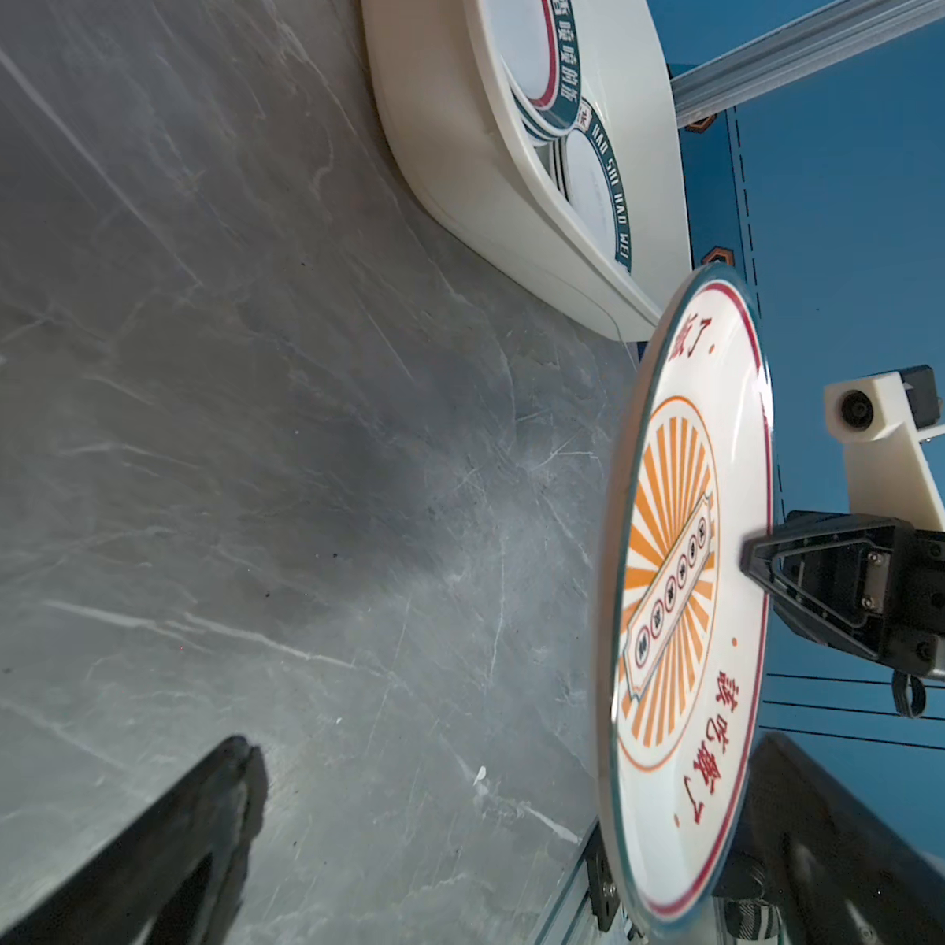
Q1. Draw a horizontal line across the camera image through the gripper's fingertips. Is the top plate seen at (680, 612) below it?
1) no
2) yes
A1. 1

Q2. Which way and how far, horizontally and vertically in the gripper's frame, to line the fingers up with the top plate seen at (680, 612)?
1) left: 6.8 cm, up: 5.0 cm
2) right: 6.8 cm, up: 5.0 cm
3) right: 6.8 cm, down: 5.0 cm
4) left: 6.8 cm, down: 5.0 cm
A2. 3

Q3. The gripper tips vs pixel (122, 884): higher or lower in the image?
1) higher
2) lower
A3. 1

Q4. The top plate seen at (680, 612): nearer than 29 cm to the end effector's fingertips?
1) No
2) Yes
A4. 2

